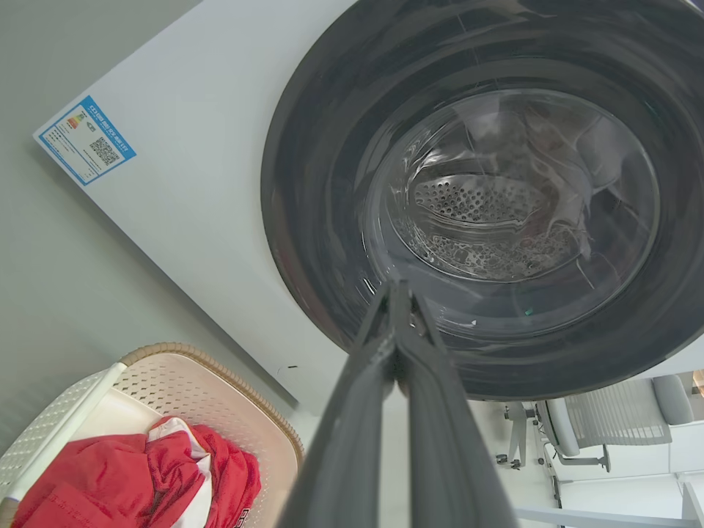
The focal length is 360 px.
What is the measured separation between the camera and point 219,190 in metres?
0.445

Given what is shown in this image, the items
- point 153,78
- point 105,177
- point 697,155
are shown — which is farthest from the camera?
point 105,177

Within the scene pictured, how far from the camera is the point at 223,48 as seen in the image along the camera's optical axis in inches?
13.86

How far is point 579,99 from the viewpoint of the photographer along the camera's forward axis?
0.942 ft

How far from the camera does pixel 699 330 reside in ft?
1.090

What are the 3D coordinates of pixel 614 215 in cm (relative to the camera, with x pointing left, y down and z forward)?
(-27.8, -5.2, 34.7)

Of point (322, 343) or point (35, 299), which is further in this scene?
point (322, 343)

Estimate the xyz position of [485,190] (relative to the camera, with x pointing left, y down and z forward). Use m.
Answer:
(-0.157, -0.086, 0.406)

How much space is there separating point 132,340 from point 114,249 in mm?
127

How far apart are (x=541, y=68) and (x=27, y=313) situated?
56.6 centimetres

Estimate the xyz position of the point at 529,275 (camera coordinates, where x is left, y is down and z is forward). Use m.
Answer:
(-0.233, 0.015, 0.442)

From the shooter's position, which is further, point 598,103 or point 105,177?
point 105,177

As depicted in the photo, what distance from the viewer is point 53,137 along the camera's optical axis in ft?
1.555

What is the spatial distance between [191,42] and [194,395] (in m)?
0.391

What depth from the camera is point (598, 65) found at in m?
0.260

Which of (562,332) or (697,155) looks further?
(562,332)

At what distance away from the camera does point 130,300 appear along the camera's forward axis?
0.522 metres

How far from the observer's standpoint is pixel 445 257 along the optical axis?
1.554 ft

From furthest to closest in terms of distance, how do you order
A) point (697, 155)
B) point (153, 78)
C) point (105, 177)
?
point (105, 177)
point (153, 78)
point (697, 155)

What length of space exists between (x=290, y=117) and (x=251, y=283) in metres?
0.256

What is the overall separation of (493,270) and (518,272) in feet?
0.102

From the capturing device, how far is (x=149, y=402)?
1.488 ft

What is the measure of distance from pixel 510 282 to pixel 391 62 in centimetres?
30.8
